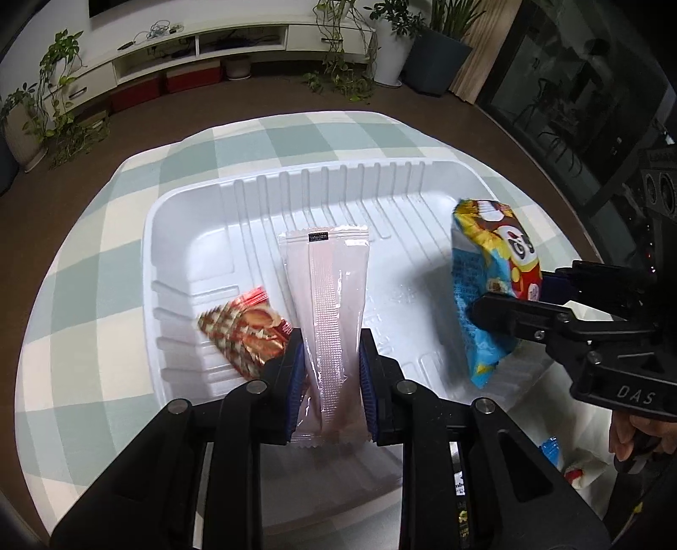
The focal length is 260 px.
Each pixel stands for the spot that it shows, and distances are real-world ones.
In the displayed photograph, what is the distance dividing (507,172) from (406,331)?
1.63 m

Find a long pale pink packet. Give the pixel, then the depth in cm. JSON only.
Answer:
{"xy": [330, 313], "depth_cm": 11.7}

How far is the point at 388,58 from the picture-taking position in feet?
4.08

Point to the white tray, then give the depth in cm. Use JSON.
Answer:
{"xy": [295, 186], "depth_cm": 16.4}

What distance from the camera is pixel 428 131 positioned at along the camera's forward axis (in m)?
1.22

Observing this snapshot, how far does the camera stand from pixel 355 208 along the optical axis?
188 mm

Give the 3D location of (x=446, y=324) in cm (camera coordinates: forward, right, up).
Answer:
(15.5, 7.5, -3.5)

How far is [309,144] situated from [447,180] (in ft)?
0.43

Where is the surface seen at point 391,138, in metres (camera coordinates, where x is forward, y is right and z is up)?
(0.254, 0.066, 0.144)

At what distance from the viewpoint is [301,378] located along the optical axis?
10.1cm

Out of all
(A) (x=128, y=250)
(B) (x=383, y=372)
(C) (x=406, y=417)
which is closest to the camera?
(C) (x=406, y=417)

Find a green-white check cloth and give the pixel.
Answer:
(85, 275)

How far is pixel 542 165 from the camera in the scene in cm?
148.6

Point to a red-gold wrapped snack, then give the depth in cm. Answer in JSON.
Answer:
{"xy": [245, 325], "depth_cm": 11.7}

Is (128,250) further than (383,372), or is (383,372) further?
(128,250)

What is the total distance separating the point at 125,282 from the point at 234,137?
16.5 centimetres

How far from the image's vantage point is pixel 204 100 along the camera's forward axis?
1043mm

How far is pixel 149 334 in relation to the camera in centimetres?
9.5

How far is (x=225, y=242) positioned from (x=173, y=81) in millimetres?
1591

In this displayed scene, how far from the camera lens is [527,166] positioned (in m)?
1.40
